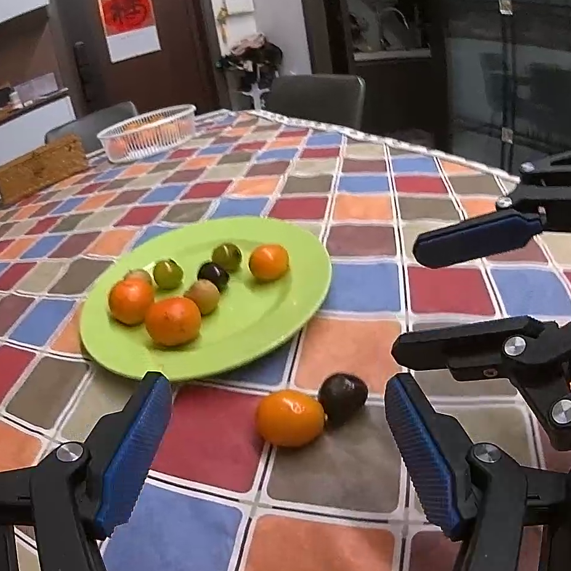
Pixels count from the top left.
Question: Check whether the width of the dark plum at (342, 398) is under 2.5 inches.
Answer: yes

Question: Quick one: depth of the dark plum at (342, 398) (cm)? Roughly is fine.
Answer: 20 centimetres from the camera.

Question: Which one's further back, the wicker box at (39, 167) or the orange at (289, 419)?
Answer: The wicker box is farther.

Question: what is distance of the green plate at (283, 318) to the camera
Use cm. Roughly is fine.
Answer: The green plate at (283, 318) sits about 27 centimetres away.

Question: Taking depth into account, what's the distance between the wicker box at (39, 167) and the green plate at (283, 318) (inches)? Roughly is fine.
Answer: 33 inches or so.

